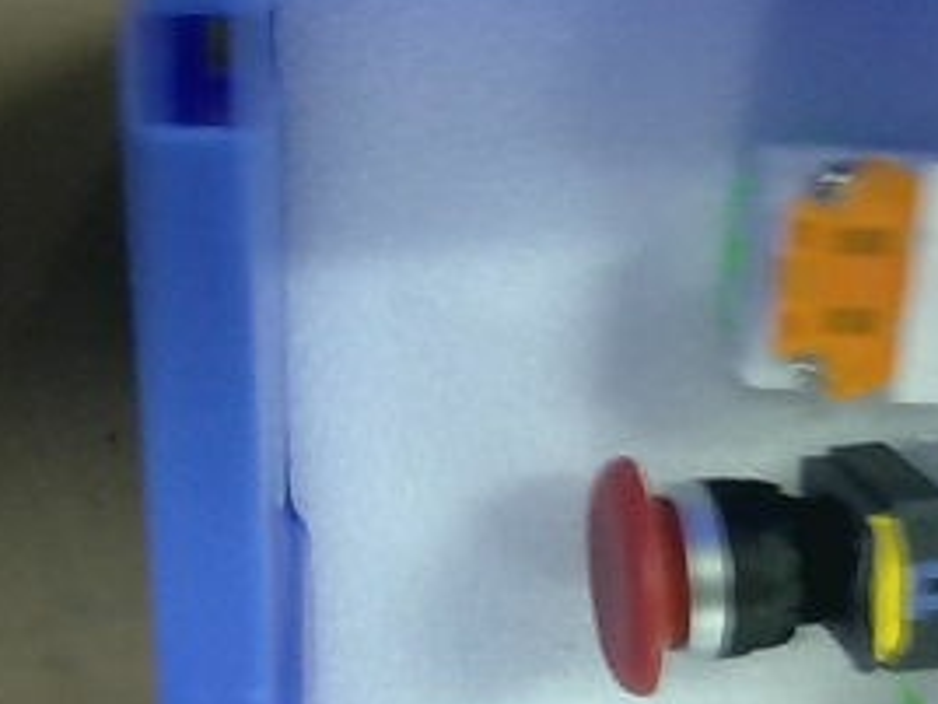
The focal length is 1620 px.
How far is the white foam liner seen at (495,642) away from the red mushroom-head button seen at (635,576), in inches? 2.1
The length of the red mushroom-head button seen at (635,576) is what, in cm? 3.7
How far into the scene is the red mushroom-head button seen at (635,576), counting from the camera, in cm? 25.4
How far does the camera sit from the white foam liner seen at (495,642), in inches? 11.8
